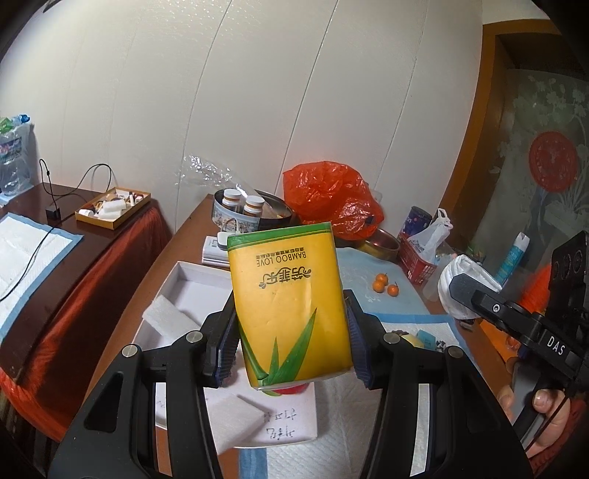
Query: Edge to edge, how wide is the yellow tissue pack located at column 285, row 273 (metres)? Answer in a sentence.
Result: A gripper closing on the yellow tissue pack located at column 285, row 273 needs an opening of about 0.046 metres.
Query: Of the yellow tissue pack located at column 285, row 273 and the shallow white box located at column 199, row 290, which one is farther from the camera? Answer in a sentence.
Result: In terms of distance to the camera, between the shallow white box located at column 199, row 290 and the yellow tissue pack located at column 285, row 273 the larger belongs to the shallow white box.
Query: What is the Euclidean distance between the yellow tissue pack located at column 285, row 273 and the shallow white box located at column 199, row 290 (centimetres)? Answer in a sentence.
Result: The distance separating the yellow tissue pack located at column 285, row 273 and the shallow white box located at column 199, row 290 is roughly 36.8 centimetres.
